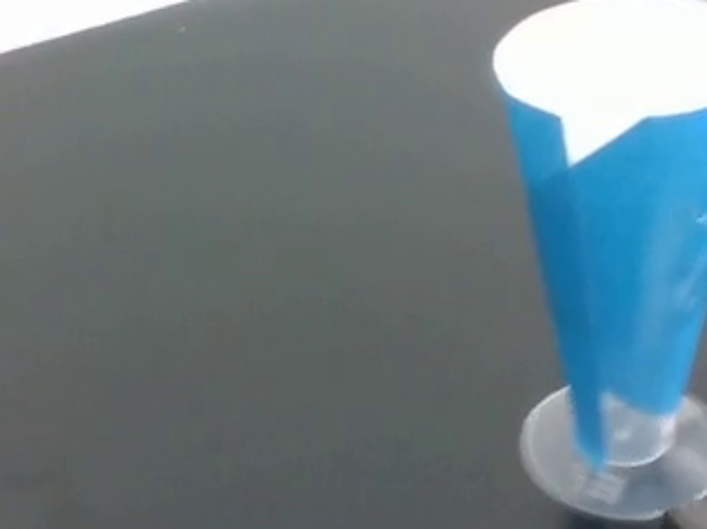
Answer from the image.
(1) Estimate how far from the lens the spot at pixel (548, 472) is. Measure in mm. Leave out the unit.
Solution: 389
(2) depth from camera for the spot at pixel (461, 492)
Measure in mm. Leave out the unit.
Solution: 386
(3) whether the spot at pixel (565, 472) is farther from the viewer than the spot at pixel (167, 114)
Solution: no
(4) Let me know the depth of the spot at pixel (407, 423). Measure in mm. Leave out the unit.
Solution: 410
